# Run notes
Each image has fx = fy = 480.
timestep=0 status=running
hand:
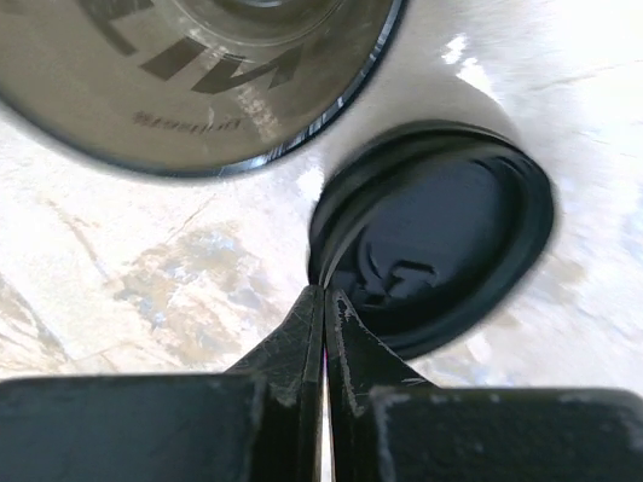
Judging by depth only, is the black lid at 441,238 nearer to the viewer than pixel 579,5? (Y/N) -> N
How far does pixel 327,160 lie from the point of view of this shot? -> It's about 19.0 centimetres away.
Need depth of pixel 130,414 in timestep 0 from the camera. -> Pixel 130,414 in timestep 0 sits about 3.3 centimetres away.
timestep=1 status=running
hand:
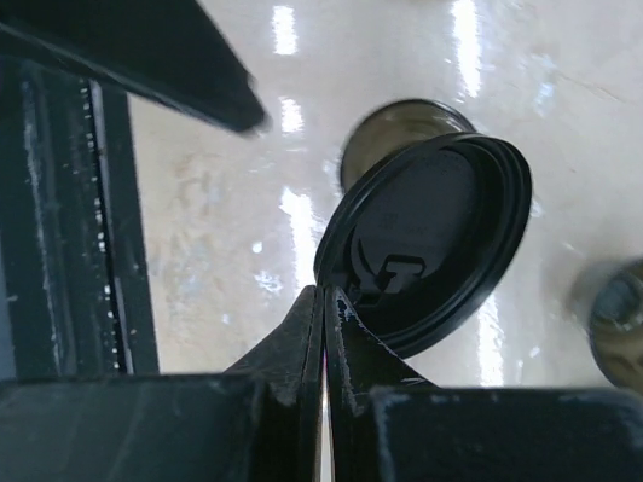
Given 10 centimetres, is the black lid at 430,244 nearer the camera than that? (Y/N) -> N
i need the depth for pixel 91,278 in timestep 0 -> Maybe 23.7 centimetres.
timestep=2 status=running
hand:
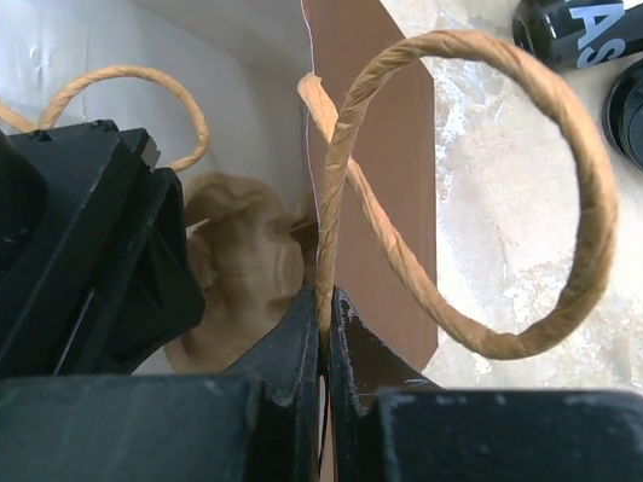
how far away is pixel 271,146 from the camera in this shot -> Close to 41.1 centimetres.
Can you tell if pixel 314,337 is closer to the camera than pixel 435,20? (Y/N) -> Y
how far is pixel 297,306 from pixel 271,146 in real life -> roughly 30.6 centimetres
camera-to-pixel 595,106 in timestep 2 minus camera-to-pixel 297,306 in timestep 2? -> Something like 26.6 centimetres.
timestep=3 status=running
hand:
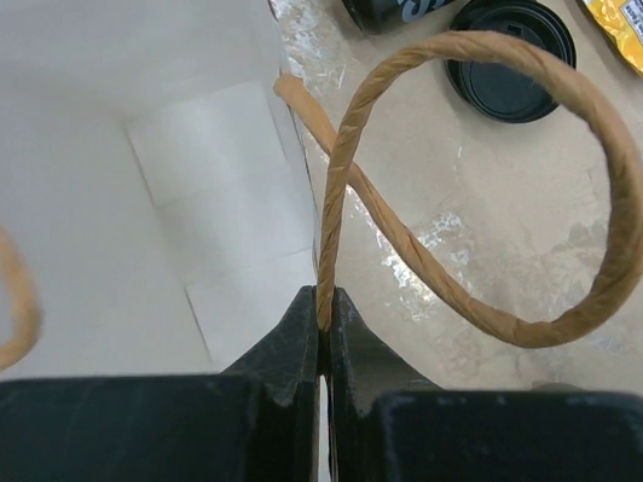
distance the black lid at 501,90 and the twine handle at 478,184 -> My estimate is 7.7 centimetres.
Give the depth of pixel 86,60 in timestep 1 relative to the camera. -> Close to 12.1 centimetres.
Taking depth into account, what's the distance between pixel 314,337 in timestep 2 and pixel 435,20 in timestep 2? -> Roughly 37.2 centimetres in a straight line.
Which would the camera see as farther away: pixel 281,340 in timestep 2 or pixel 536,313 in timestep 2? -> I think pixel 536,313 in timestep 2.
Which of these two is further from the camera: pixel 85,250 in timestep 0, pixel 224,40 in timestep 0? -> Pixel 85,250 in timestep 0 is further.
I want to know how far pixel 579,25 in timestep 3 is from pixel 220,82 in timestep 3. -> They're about 29.8 centimetres apart.
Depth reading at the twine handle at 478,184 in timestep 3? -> Roughly 39.6 centimetres.
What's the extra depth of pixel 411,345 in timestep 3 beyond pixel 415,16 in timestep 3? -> Roughly 7.4 centimetres farther from the camera.
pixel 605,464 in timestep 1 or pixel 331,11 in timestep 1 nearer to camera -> I'd say pixel 605,464 in timestep 1.
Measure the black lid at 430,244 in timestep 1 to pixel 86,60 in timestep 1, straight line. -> About 12.5 centimetres.
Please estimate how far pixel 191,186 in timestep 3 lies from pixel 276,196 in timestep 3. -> Just about 6.7 centimetres.
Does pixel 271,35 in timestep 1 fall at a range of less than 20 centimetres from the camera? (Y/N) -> N
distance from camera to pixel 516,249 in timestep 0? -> Roughly 19.0 centimetres.
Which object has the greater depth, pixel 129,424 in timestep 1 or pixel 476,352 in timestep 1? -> It would be pixel 476,352 in timestep 1.
